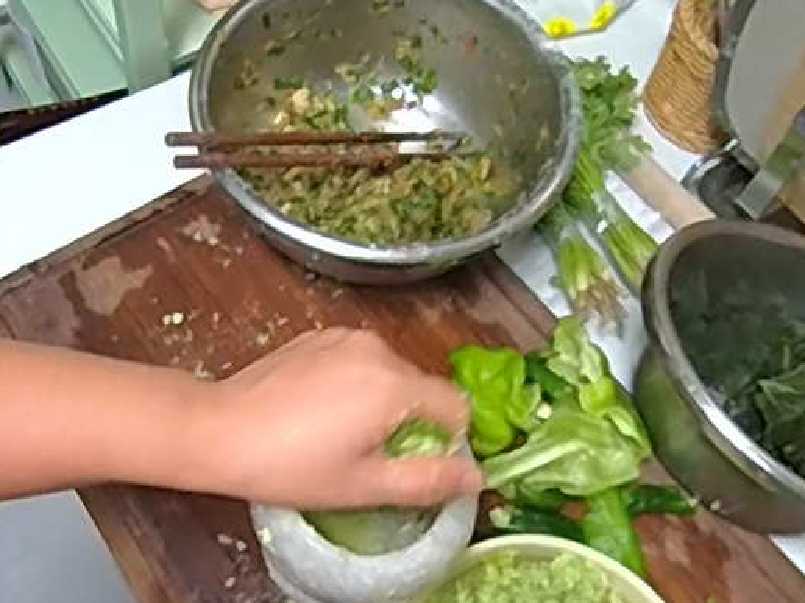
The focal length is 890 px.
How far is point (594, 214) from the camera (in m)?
0.614
